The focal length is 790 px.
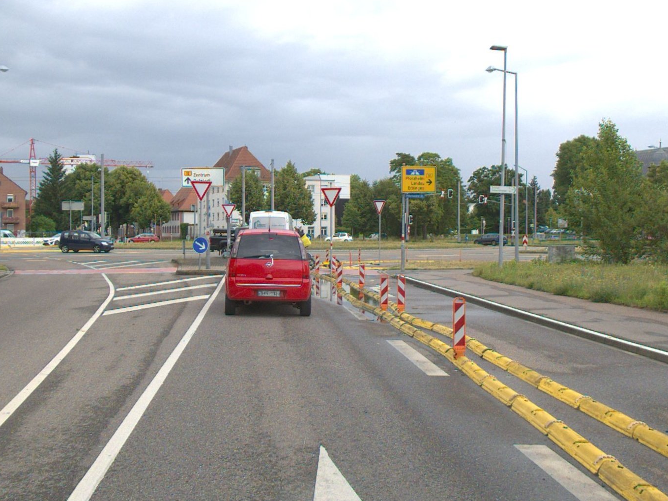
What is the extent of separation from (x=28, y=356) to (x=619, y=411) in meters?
7.05

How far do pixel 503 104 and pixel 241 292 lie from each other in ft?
59.6

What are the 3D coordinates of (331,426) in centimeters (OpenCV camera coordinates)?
(-2, 136, 646)

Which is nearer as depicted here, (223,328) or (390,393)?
(390,393)

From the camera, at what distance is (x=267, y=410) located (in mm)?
6970

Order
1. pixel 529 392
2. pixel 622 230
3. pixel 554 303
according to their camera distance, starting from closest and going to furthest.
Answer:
pixel 529 392
pixel 554 303
pixel 622 230

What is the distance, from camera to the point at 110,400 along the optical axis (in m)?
7.22

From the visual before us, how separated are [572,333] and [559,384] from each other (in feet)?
17.4

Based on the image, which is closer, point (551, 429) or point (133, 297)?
point (551, 429)

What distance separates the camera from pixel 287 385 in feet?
26.3

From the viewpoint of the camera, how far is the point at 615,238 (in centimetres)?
3295

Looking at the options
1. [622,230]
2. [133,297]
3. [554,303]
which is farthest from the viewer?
[622,230]

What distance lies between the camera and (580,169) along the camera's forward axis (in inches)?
1398

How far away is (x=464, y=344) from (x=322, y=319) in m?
3.71

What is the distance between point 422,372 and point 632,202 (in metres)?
28.2

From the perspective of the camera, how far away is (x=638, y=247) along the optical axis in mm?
33387

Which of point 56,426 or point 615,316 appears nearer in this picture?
point 56,426

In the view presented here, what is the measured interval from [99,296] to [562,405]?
15.1 meters

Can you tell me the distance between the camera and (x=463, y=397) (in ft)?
25.2

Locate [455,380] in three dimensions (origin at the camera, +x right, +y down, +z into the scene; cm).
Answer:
(135, 138, 889)

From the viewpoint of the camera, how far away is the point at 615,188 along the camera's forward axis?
34099mm

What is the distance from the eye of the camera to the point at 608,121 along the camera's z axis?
34.9m

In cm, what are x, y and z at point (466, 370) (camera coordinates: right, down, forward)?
(152, 132, 922)
